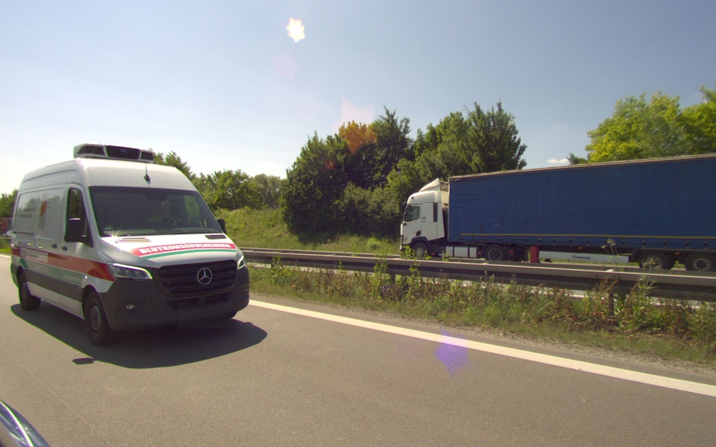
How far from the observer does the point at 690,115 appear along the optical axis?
1090 inches

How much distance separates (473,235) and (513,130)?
16.4m

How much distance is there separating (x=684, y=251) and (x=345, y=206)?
28.5 m

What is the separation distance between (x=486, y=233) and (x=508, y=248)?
7.15ft

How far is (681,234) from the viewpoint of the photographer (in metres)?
14.2

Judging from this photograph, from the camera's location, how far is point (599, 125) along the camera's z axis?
3441 centimetres

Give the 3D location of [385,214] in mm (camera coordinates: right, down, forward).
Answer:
(2354, -809, 36546)

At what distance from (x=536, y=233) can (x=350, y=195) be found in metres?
24.6

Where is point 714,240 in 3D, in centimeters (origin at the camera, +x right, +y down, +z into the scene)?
(1154, 54, 1369)

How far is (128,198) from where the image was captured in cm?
872

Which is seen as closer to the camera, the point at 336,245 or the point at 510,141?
the point at 510,141

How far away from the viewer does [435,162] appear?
32809 mm

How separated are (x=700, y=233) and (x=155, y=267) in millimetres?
16229

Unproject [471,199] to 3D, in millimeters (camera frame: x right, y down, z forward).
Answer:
(5186, -1071, 19152)

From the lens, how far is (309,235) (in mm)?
42497

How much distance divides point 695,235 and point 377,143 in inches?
1313

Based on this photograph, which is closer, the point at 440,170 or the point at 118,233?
the point at 118,233

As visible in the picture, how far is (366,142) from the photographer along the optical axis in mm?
46506

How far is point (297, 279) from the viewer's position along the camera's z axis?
1008cm

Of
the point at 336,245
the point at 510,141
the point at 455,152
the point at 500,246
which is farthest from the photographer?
the point at 336,245

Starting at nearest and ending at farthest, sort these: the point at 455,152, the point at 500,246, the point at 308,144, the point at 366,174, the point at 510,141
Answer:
the point at 500,246 → the point at 510,141 → the point at 455,152 → the point at 366,174 → the point at 308,144

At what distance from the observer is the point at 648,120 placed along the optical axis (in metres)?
26.7

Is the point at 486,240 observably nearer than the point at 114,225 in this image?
No
